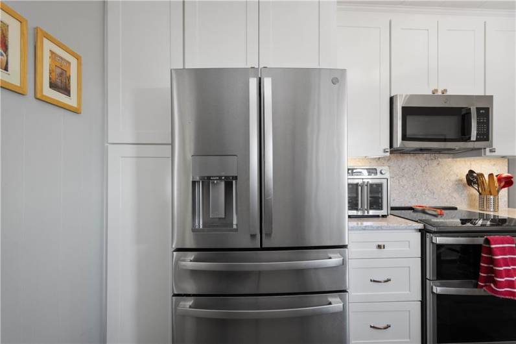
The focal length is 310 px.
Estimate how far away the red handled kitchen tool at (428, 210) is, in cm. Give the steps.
Opposite edges: (412, 206), (444, 213)
Real size parallel to the image plane ~ 24.6 cm
Apparent size = sqrt((444 - 412)**2 + (213 - 206)**2) = 33 px
Depth = focal length * real size / apparent size = 310 * 24.6 / 33 = 231.1 cm
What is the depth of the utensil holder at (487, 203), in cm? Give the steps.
Opposite edges: (478, 203), (498, 203)
Real size parallel to the image plane ~ 16.1 cm
Apparent size = 498 - 478 = 20 px
Depth = focal length * real size / apparent size = 310 * 16.1 / 20 = 249.6 cm
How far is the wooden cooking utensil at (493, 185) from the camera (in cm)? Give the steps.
Opposite edges: (490, 172), (494, 195)
Real size parallel to the image plane ~ 18.1 cm
Apparent size = sqrt((494 - 490)**2 + (195 - 172)**2) = 23 px
Depth = focal length * real size / apparent size = 310 * 18.1 / 23 = 244.0 cm
